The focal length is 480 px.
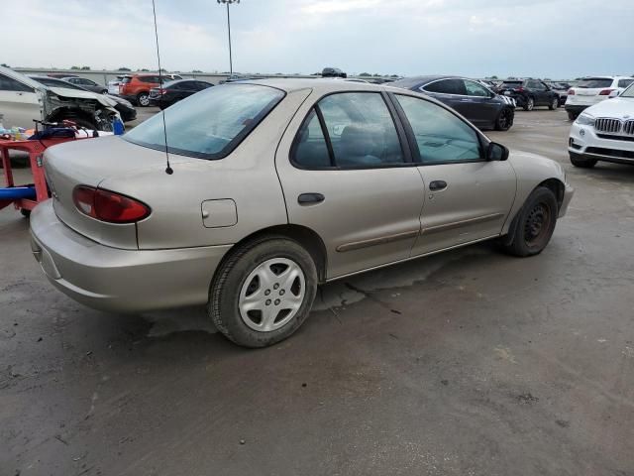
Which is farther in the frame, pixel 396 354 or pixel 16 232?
pixel 16 232

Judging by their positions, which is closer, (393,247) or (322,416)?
(322,416)

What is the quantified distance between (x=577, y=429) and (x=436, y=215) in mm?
1678

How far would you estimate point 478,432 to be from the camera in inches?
88.7

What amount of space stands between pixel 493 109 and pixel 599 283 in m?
11.8

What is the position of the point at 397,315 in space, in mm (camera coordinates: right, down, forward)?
(563, 542, 3359)

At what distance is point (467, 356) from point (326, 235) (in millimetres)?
1111

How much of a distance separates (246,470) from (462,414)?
42.6 inches

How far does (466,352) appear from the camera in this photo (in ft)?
9.59

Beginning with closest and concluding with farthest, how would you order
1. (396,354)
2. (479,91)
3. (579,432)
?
(579,432) → (396,354) → (479,91)

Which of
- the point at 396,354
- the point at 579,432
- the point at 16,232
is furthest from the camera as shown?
the point at 16,232

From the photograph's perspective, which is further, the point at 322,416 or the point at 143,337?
the point at 143,337

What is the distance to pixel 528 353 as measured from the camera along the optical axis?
2.93m

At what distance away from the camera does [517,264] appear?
171 inches

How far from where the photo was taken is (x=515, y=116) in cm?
2195

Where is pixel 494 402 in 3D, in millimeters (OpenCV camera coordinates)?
(913, 842, 2473)

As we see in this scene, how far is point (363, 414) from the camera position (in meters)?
2.37

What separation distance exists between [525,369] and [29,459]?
2529mm

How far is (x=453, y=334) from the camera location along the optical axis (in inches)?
123

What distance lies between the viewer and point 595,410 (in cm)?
244

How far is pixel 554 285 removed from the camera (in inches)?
155

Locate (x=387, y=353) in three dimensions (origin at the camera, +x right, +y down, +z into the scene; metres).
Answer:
(0.43, 0.69, 2.89)

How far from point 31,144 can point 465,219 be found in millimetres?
4282
